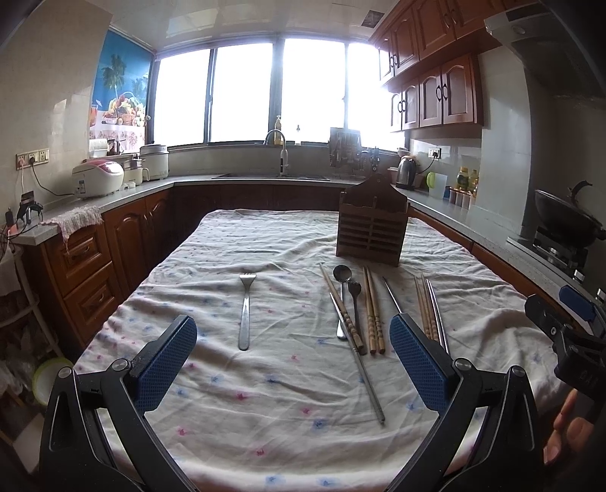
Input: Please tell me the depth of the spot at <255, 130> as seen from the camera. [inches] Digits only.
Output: 78.7
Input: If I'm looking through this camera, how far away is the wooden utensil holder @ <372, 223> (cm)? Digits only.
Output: 45.6
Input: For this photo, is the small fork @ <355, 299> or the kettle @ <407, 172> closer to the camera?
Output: small fork
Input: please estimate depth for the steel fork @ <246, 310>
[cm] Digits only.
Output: 31.4
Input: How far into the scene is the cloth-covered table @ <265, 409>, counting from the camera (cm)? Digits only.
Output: 17.5
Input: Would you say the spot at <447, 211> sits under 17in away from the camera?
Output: No
